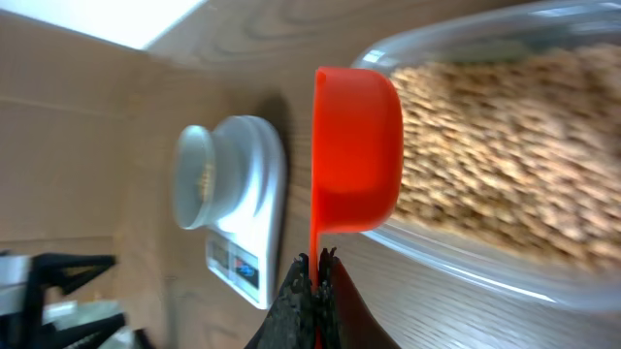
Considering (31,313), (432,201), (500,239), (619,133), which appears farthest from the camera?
(31,313)

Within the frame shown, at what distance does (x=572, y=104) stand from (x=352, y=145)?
4.42 inches

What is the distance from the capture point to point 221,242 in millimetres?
428

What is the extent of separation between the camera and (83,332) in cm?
32.3

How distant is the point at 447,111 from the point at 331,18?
202 millimetres

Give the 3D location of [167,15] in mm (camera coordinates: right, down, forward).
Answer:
(-319, -357, 710)

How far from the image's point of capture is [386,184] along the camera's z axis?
0.304ft

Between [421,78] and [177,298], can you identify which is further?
[177,298]

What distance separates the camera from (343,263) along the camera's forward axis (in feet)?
0.940

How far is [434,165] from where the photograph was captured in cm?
17.9

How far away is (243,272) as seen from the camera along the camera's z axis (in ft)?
1.262

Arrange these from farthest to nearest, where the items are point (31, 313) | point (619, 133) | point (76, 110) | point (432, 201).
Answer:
point (76, 110)
point (31, 313)
point (432, 201)
point (619, 133)

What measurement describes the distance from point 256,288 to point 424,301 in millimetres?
199

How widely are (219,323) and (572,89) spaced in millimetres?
477

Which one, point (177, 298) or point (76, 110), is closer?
point (177, 298)

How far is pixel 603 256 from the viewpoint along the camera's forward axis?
119 mm

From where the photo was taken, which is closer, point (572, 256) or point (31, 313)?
point (572, 256)

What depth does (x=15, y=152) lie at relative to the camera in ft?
2.721

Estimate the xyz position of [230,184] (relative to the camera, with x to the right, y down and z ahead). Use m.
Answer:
(-0.082, 0.013, 0.335)

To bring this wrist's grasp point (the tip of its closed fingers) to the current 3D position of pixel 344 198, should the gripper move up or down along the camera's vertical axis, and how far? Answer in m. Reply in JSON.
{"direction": "up", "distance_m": 0.028}

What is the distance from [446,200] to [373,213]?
100 mm

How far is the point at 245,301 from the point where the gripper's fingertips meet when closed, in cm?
35.0

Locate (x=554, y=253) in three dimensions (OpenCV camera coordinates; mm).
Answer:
(105, 34, 132)

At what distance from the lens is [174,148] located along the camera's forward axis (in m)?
0.664

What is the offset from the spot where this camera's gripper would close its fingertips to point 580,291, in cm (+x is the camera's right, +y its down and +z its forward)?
(9.9, 0.8, 1.8)

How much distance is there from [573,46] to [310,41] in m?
0.260

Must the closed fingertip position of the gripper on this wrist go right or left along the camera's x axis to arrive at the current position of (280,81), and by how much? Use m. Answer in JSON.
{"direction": "left", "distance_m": 0.032}
